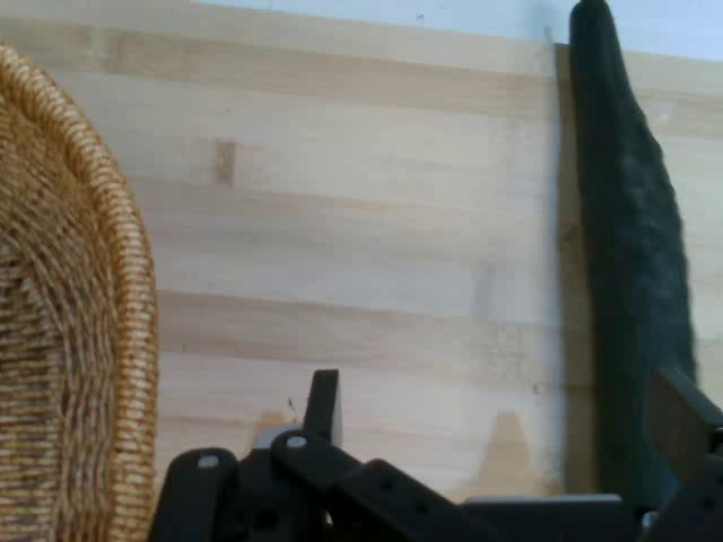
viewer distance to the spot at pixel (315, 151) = 304 mm
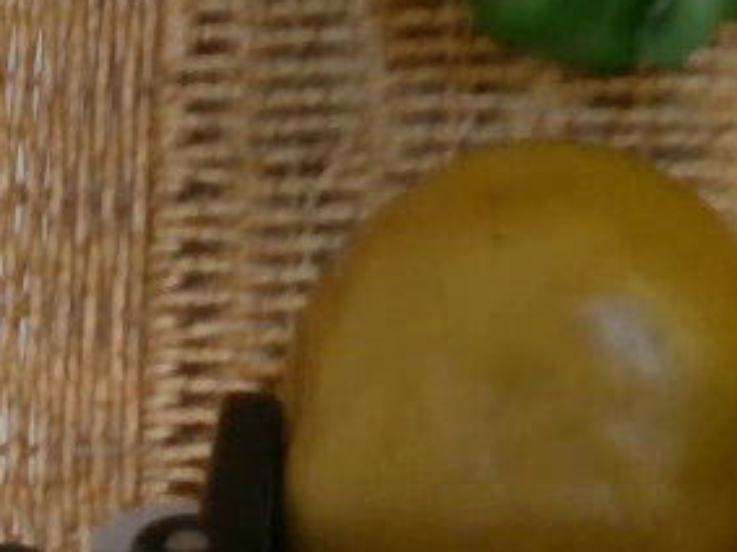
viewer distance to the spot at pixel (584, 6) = 238 mm
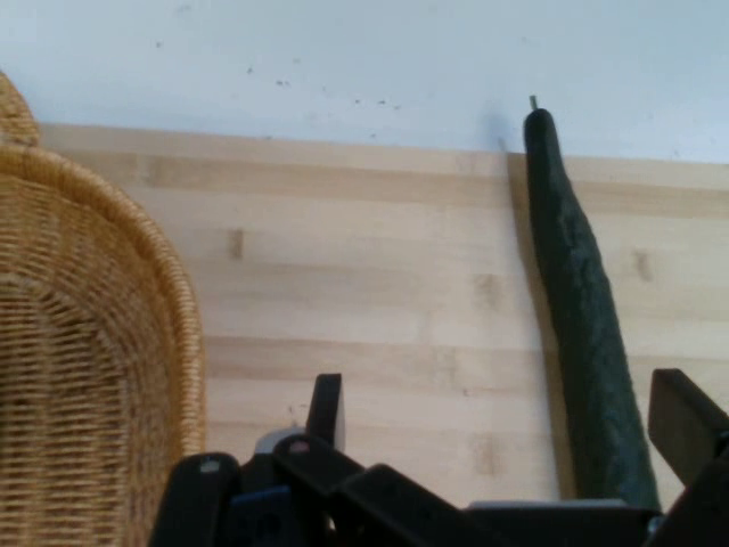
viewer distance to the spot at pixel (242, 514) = 117 mm
